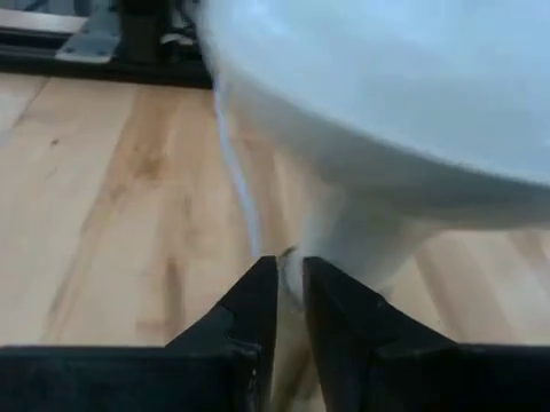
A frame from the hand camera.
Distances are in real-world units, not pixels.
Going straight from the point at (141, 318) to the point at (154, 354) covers 18 centimetres.
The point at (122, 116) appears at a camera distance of 33 centimetres.
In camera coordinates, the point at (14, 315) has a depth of 18 centimetres.
